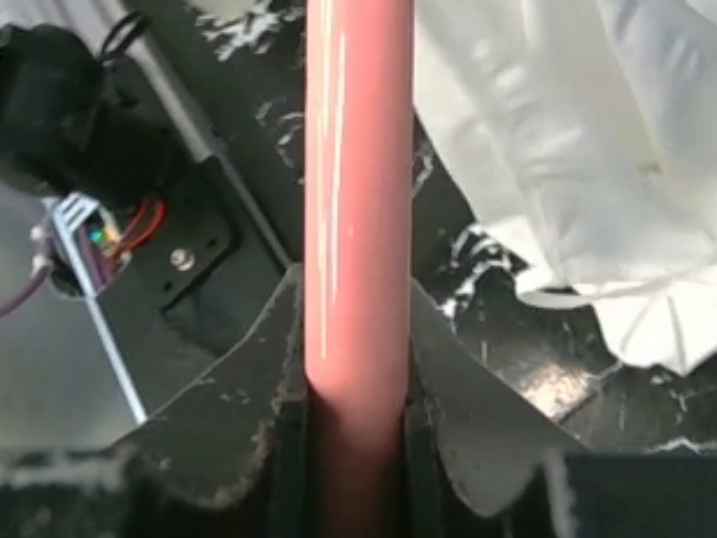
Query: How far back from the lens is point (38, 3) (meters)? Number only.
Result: 0.74
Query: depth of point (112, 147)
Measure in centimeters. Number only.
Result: 55
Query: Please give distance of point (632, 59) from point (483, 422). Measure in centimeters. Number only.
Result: 24
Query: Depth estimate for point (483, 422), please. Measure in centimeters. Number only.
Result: 9
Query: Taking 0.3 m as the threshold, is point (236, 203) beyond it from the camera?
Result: yes
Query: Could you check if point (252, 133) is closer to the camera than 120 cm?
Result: yes
